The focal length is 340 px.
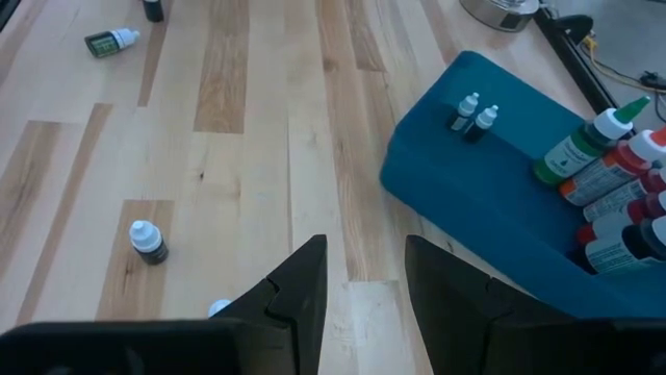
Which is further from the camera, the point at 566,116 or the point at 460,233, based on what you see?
the point at 566,116

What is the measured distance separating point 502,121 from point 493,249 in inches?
7.06

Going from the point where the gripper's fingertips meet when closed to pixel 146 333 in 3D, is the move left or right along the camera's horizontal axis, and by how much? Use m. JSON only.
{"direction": "left", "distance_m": 0.030}

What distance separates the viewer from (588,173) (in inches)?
13.53

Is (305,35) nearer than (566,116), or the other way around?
(566,116)

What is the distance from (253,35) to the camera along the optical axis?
0.406 meters

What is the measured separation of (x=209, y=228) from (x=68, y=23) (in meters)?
0.284

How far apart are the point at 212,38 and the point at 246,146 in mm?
160

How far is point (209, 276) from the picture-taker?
25.3 centimetres

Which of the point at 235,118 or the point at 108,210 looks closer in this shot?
the point at 108,210

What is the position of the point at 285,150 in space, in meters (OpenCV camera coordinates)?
(-0.046, -0.038, 0.329)

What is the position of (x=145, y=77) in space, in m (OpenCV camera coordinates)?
(-0.188, -0.112, 0.337)

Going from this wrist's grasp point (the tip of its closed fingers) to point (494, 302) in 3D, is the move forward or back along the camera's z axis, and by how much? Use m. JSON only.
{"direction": "back", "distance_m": 0.045}

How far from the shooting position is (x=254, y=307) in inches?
2.48

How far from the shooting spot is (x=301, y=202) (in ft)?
0.994

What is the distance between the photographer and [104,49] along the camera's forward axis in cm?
33.1

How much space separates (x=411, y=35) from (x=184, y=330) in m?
0.521

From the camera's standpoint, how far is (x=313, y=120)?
357 mm

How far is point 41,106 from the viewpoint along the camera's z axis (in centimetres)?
29.4

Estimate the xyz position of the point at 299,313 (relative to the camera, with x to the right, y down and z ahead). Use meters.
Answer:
(-0.006, 0.023, 0.063)

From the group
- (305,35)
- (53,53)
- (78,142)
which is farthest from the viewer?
(305,35)

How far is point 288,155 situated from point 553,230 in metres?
0.282

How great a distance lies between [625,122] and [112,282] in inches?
17.47

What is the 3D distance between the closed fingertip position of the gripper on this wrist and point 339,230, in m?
0.189

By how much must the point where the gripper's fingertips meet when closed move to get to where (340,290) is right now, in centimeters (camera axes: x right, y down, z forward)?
(-0.5, 6.1, 16.0)

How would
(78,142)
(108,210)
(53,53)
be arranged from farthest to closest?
(53,53), (78,142), (108,210)

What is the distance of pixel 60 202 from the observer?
0.256 metres
